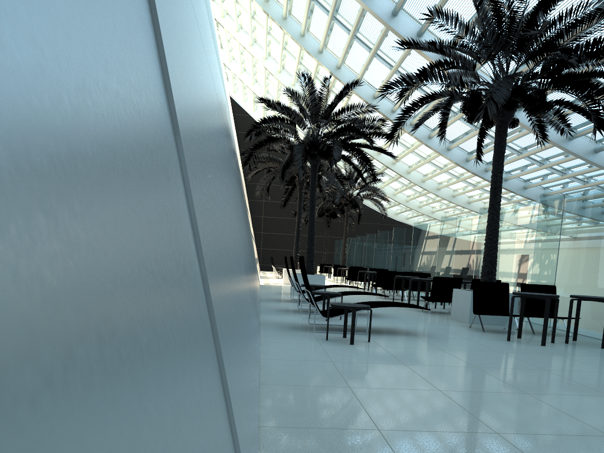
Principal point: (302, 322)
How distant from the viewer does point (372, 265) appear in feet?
89.5

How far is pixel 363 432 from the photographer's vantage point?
338 cm

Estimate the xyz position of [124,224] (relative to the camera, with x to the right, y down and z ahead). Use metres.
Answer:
(-0.31, -0.17, 0.88)

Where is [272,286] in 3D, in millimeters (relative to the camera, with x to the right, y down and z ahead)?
(-1129, -1335, 19484)

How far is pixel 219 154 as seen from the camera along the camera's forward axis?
4614mm

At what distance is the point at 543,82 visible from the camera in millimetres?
9762

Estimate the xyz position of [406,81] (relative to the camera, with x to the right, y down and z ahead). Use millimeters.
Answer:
(2068, -4789, 10214)

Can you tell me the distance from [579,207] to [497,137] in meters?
2.18

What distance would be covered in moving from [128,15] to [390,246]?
23.2 meters

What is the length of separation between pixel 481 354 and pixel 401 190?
27138 mm

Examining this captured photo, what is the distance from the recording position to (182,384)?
1.15 metres

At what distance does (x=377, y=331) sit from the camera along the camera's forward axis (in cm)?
838

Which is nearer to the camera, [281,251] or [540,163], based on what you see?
[540,163]

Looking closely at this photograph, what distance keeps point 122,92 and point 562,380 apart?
540cm

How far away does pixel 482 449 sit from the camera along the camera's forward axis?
3184mm

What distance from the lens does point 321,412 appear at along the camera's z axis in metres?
3.77

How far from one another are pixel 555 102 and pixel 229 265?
10000 mm

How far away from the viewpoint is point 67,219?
0.62 meters

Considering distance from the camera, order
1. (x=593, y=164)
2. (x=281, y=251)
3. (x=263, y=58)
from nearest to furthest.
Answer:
(x=593, y=164) < (x=263, y=58) < (x=281, y=251)

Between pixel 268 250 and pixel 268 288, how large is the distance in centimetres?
2234

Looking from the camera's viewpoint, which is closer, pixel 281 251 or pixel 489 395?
pixel 489 395

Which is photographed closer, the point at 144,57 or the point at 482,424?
the point at 144,57

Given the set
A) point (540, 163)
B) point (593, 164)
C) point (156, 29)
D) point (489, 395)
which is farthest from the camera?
point (540, 163)
